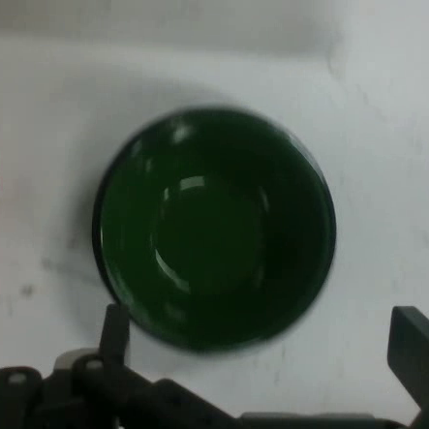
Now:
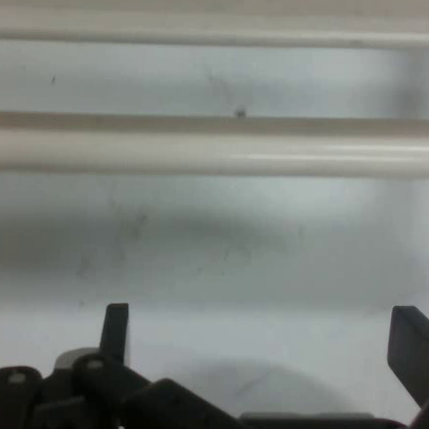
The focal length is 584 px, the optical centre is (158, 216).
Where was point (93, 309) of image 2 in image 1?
[83, 43]
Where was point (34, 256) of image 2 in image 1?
[41, 2]
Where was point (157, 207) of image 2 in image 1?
out of view
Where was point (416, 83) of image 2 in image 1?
out of view
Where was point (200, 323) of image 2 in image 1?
[158, 58]
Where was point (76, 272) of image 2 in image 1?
[72, 16]
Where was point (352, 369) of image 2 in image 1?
[261, 96]
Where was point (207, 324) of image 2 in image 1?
[163, 59]
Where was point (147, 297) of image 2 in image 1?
[122, 38]
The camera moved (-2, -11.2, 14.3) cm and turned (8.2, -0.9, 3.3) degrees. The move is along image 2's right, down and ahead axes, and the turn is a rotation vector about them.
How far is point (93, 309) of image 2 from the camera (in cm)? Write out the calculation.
Match in image 1: (83, 43)
Lens distortion: small
Without the rotation = (83, 43) rotated by (-8.2, 0.9, -3.3) degrees = (87, 135)
Disparity in y = 135 - 309 = -174 px
Pixels from centre = 135 - 216 = -81 px
Depth = (focal length × move down - pixels from centre × move ahead) / disparity = (584 × (-11.2) - (-81) × 14.3) / (-174) = (-6540.8 - (-1158.3)) / (-174) = -5382.5 / (-174) = 30.9 cm
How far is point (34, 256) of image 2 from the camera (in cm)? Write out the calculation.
Match in image 1: (41, 2)
Lens distortion: small
Without the rotation = (41, 2) rotated by (-8.2, 0.9, -3.3) degrees = (46, 100)
Disparity in y = 100 - 256 = -156 px
Pixels from centre = 100 - 216 = -116 px
Depth = (focal length × move down - pixels from centre × move ahead) / disparity = (584 × (-11.2) - (-116) × 14.3) / (-156) = (-6540.8 - (-1658.8)) / (-156) = -4882 / (-156) = 31.3 cm
